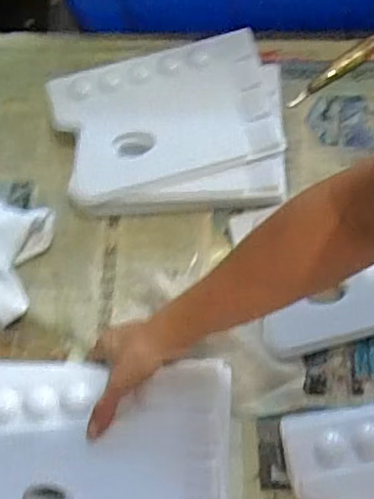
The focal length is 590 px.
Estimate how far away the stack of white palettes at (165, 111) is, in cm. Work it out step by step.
Edges: (52, 121), (283, 121)
Real size ≈ 26.4 cm
Apparent size = 283 - 52 = 231 px
Depth = focal length × real size / apparent size = 590 × 26.4 / 231 = 67.4 cm
